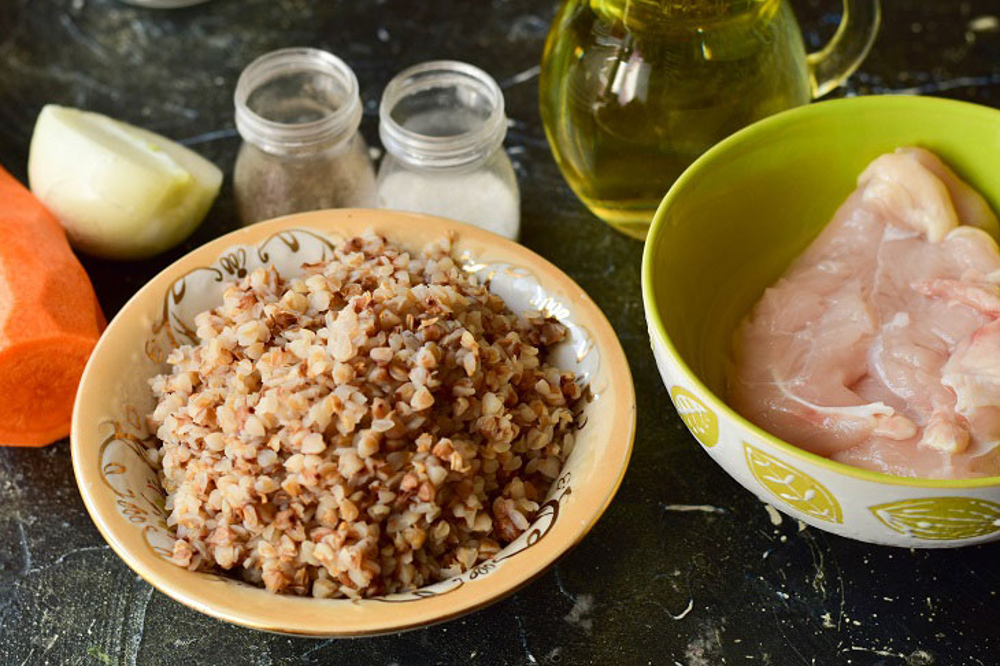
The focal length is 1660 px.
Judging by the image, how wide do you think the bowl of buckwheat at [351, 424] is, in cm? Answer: It's about 17.4 centimeters across.
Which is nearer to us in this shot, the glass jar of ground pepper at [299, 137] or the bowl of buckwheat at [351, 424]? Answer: The bowl of buckwheat is closest.
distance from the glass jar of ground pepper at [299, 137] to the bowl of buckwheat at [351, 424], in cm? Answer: The distance is about 14.5 centimeters.
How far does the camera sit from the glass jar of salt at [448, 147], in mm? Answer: About 590 millimeters from the camera.
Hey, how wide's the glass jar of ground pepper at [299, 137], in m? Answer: It measures about 0.044 meters.
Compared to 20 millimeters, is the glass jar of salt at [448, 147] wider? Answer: Yes
